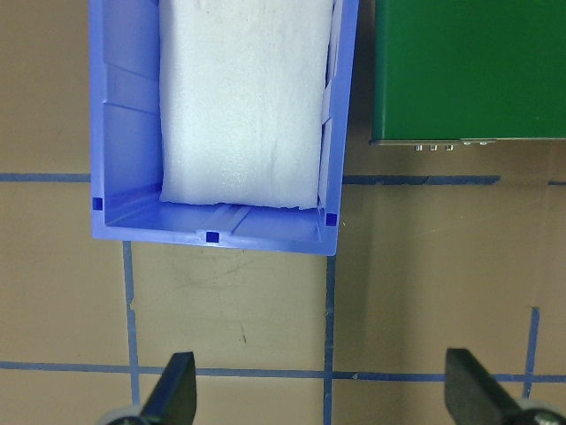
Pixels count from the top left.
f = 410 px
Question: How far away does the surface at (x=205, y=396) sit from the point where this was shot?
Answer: 20.2 inches from the camera.

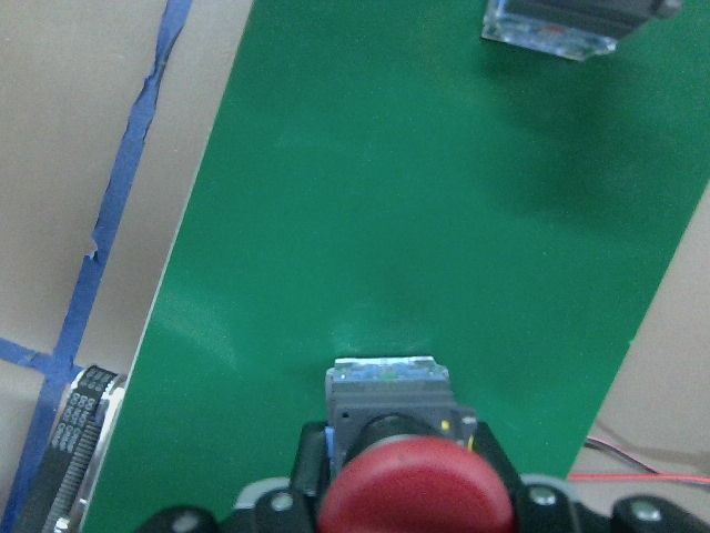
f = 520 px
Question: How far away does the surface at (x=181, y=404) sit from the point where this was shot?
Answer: 6.6 inches from the camera.

